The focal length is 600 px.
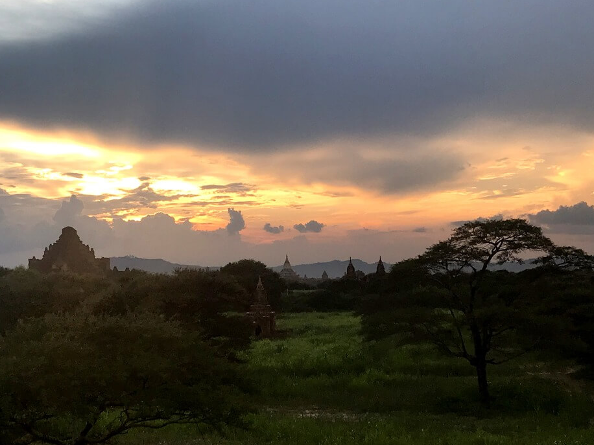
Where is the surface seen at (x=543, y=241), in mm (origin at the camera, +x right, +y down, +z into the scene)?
(9896, 764, 24470)

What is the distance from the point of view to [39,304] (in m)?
37.9

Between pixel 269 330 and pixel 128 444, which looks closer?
pixel 128 444

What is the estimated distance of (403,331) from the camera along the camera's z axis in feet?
84.7

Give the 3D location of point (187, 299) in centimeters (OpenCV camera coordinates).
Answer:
(-589, 417, 3237)

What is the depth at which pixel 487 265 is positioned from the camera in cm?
2517

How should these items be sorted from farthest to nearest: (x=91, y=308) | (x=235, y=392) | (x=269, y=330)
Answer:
1. (x=269, y=330)
2. (x=91, y=308)
3. (x=235, y=392)

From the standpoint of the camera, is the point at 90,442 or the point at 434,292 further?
the point at 434,292

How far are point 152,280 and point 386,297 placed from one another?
1313 centimetres

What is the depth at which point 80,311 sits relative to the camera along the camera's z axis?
16994mm

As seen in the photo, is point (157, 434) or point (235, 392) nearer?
point (235, 392)

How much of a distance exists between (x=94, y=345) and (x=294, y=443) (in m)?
8.19

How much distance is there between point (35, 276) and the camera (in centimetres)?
4842

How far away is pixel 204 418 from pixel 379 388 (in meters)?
15.3

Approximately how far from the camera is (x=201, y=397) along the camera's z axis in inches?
550

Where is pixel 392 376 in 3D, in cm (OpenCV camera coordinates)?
(481, 773, 3035)

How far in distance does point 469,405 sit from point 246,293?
64.3 ft

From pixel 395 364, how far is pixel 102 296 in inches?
621

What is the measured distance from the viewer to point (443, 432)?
20184 millimetres

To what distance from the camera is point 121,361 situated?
13.3 m

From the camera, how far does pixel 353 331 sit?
4902 centimetres

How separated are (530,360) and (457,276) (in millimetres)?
10503

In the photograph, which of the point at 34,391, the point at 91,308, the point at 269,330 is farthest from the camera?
the point at 269,330
